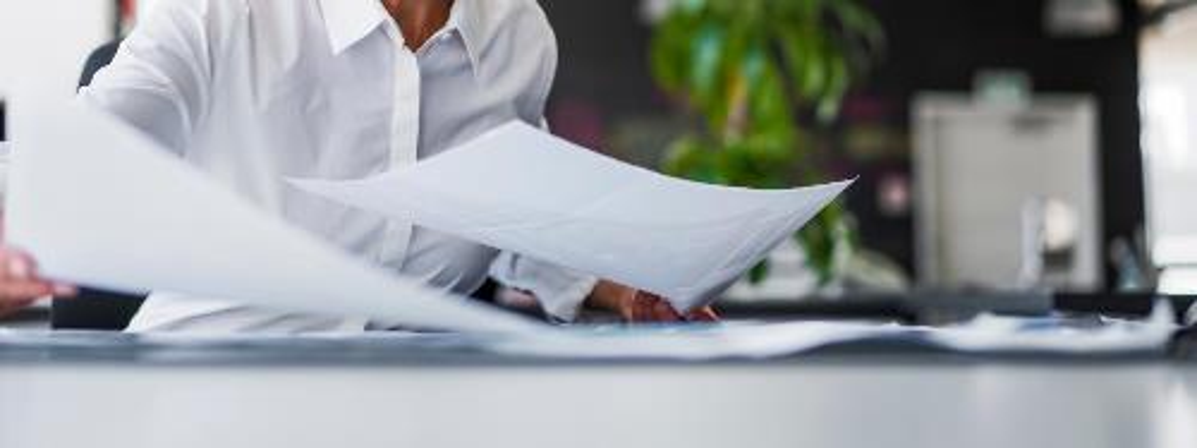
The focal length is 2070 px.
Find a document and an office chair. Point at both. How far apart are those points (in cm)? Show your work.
Document: at (590, 209), depth ≈ 148.3 cm
Office chair: at (96, 300), depth ≈ 250.2 cm
Offset in the image plane ≈ 60.9 cm
Depth offset = 250.2 - 148.3 = 101.9 cm
Straight-line distance = √(offset in the image plane² + depth offset²) = √(60.9² + 101.9²) = 118.7 cm
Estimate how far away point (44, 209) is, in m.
1.313
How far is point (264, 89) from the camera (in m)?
2.150
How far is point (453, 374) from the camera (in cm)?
120.1
